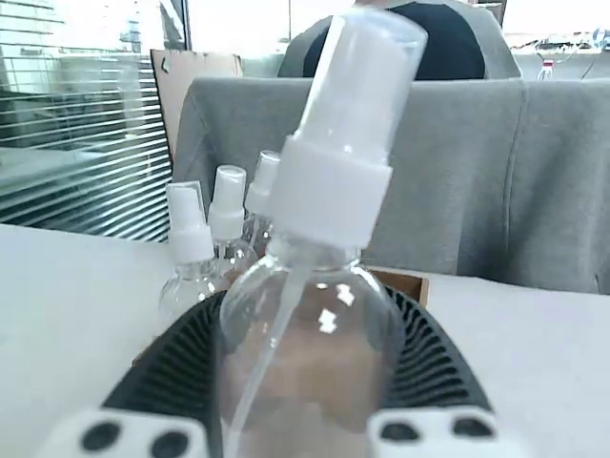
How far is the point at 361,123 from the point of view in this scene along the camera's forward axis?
76mm

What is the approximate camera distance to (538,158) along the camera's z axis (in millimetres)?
418

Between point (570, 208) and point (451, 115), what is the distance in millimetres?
149

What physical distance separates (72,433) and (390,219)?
405 millimetres

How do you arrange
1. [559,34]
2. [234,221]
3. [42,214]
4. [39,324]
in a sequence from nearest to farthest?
[234,221] < [39,324] < [42,214] < [559,34]

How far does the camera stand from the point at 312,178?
7.8 centimetres

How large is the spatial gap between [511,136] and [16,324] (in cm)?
47.9

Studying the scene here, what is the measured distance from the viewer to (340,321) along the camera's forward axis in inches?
3.42

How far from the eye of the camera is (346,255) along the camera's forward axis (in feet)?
0.285

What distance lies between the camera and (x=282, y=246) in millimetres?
87

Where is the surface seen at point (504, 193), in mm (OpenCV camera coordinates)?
(194, -37, 439)

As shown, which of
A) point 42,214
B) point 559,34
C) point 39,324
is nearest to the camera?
point 39,324

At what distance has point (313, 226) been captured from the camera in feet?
0.261

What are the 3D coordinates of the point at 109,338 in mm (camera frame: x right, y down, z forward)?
(-170, 90, 358)

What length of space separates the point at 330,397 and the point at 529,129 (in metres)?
0.402

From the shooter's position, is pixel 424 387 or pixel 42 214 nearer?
pixel 424 387

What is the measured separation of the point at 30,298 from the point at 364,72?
0.442 m

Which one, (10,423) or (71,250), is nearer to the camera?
(10,423)

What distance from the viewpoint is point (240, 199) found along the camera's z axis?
270 mm

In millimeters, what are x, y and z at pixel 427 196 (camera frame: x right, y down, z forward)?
(116, -34, 439)

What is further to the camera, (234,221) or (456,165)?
(456,165)

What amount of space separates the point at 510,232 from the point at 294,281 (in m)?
0.422

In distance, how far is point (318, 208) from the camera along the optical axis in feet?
0.258
